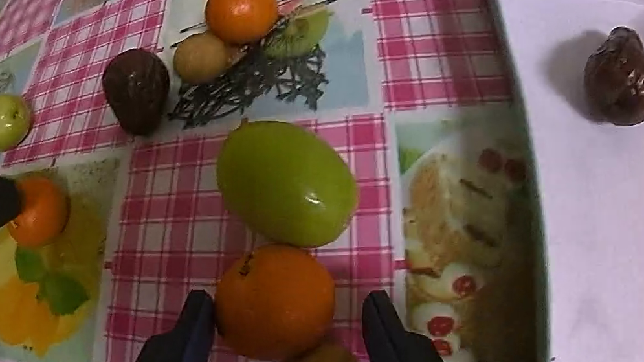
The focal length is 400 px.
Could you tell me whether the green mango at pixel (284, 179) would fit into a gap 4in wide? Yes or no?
Yes
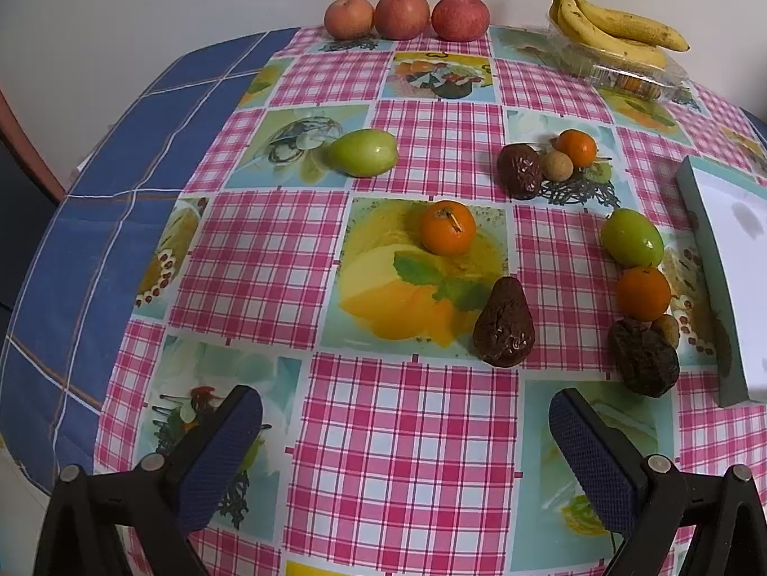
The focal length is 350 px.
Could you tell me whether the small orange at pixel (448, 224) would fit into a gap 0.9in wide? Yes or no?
No
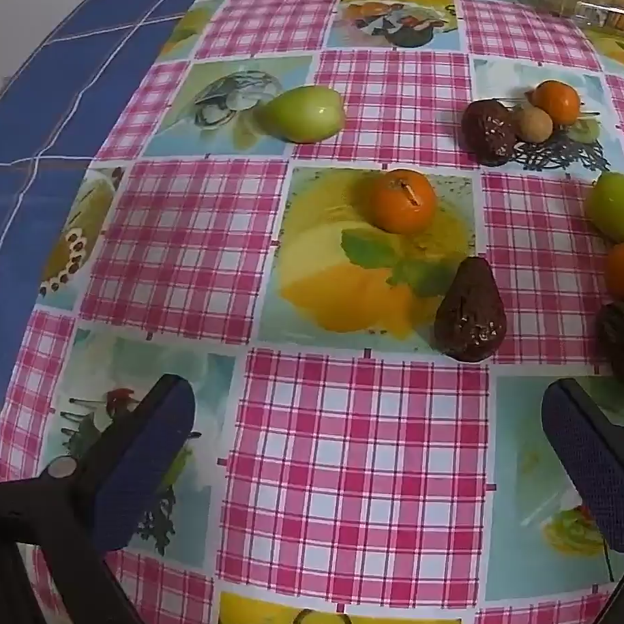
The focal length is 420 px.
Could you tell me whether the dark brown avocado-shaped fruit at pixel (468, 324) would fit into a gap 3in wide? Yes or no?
Yes
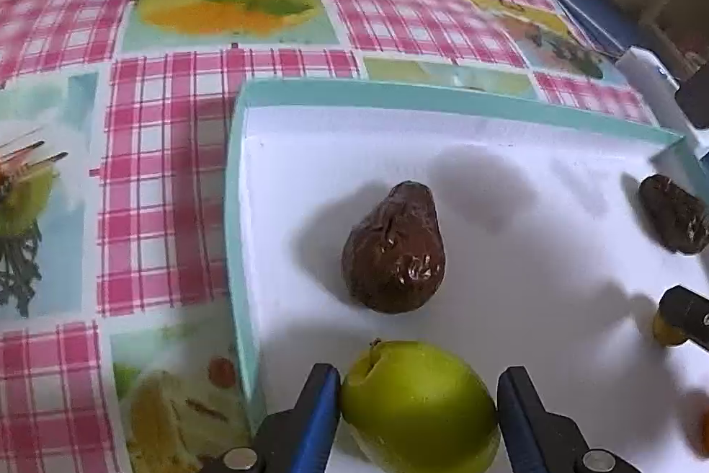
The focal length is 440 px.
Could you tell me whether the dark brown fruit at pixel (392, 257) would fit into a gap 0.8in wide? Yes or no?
No
